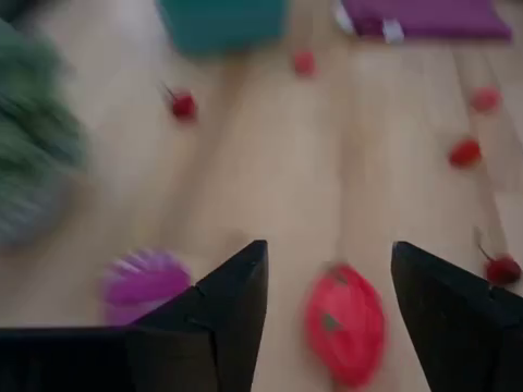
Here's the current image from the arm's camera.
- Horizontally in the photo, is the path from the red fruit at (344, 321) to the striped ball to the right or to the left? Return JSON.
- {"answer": "left"}
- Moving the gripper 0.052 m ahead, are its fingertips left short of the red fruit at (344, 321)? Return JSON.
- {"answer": true}
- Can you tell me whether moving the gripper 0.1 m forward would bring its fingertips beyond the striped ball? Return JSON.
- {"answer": true}
